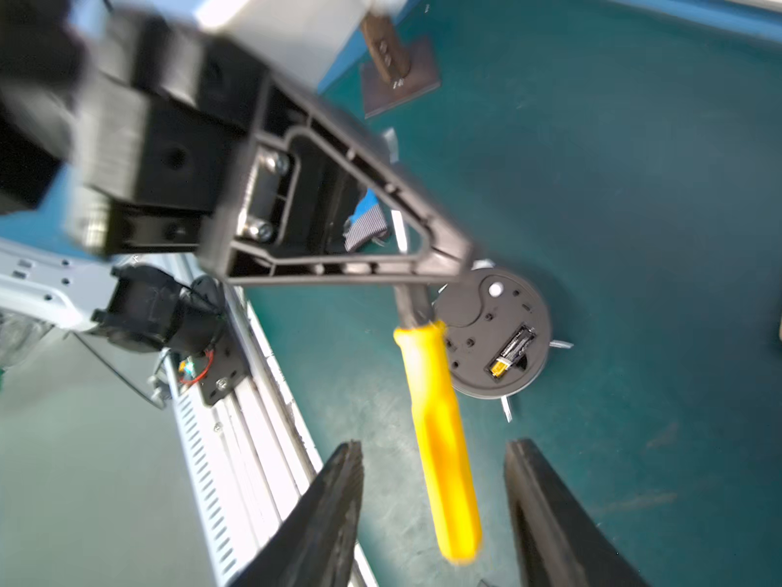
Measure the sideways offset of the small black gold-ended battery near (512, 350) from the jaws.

Right: 7.7 centimetres

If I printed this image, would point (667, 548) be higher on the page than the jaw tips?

No

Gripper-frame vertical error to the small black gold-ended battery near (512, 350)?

Down: 10.2 centimetres

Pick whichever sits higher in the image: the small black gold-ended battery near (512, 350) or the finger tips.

The small black gold-ended battery near (512, 350)

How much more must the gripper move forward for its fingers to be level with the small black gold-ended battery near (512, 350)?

Approximately 18.2 centimetres

